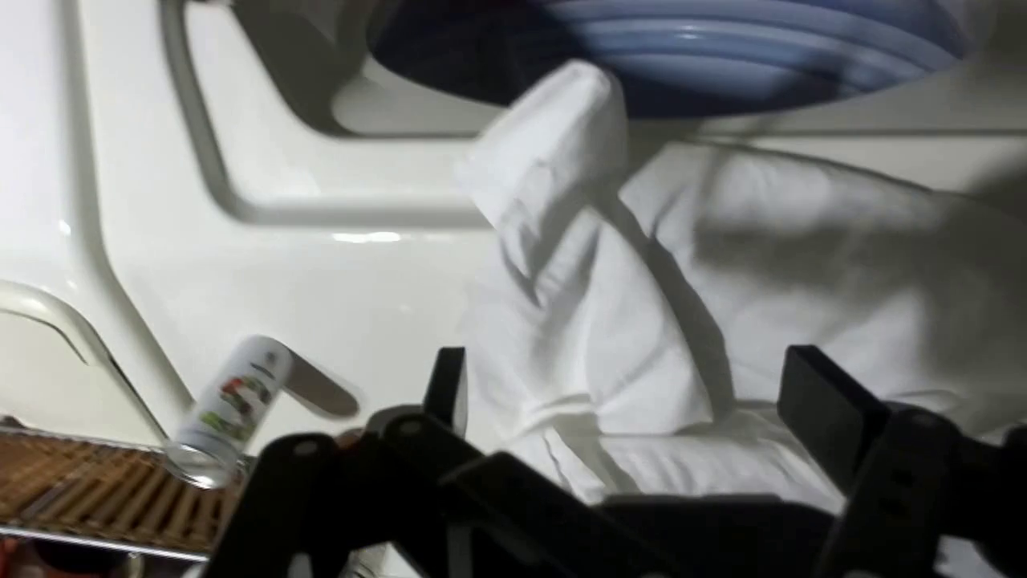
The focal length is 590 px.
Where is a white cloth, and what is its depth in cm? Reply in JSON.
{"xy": [686, 259], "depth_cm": 32.5}
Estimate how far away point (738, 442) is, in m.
0.30
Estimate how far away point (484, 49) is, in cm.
83.0
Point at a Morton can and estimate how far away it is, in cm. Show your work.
Pixel: (204, 446)
Edge pixels: (187, 482), (268, 338)
Apparent size = √((268 - 187)² + (482 - 338)²) = 165 px
True size ≈ 9.7 cm
Distance = focal length · true size / apparent size = 590 · 9.7 / 165 = 34.7 cm
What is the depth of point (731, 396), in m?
0.36
